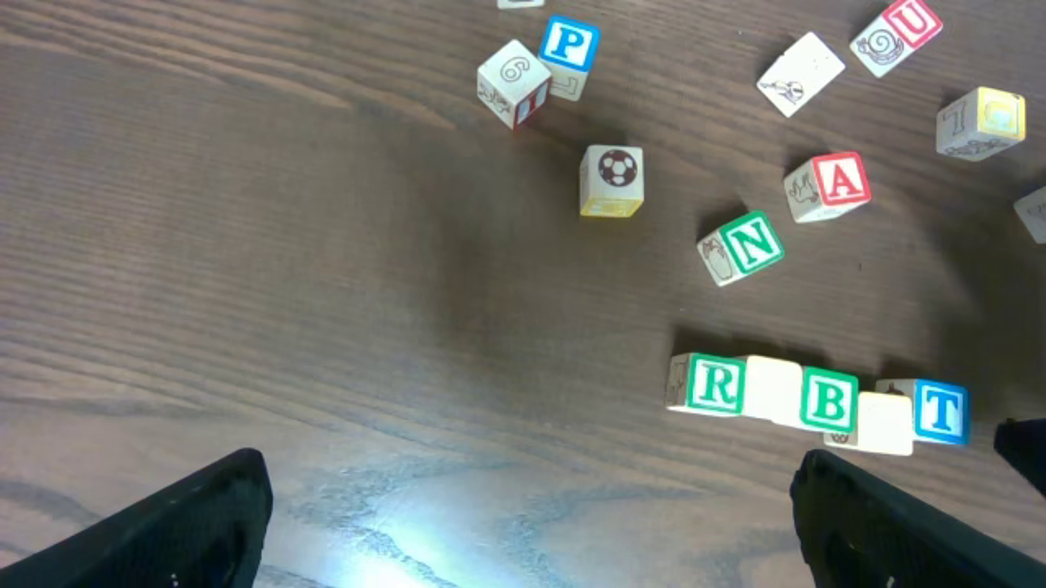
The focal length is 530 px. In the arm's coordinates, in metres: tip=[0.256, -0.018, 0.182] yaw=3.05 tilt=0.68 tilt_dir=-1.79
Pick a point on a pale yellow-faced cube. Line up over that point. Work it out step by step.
Pale yellow-faced cube: at (983, 123)
Where the gripper would land: (486, 434)
Offset right in the image ≈ 0.286 m
Offset up in the image ≈ 0.180 m
Image right, in the arm's axes = (cos(yaw), sin(yaw)) = (cos(3.05), sin(3.05)) = (-0.996, 0.091)
Image up, in the arm's axes = (-sin(yaw), cos(yaw)) = (-0.091, -0.996)
Move = offset right × image right + offset up × image up = 0.286 × (-0.996, 0.091) + 0.180 × (-0.091, -0.996) = (-0.301, -0.153) m
Target = tip + move = (0.256, -0.018) + (-0.301, -0.153) = (-0.045, -0.171) m
Distance to move = √((-0.301)² + (-0.153)²) = 0.338 m
Lined up already (within 0.02 m)? 0.338 ≥ 0.02, so no
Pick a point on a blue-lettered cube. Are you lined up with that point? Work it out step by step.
Blue-lettered cube: at (572, 38)
Where the gripper would land: (486, 434)
Offset right in the image ≈ 0.041 m
Offset up in the image ≈ 0.216 m
Image right, in the arm's axes = (cos(yaw), sin(yaw)) = (cos(3.05), sin(3.05)) = (-0.996, 0.091)
Image up, in the arm's axes = (-sin(yaw), cos(yaw)) = (-0.091, -0.996)
Move = offset right × image right + offset up × image up = 0.041 × (-0.996, 0.091) + 0.216 × (-0.091, -0.996) = (-0.060, -0.211) m
Target = tip + move = (0.256, -0.018) + (-0.060, -0.211) = (0.196, -0.229) m
Distance to move = √((-0.060)² + (-0.211)²) = 0.219 m
Lined up (within 0.02 m)? 0.219 ≥ 0.02, so no
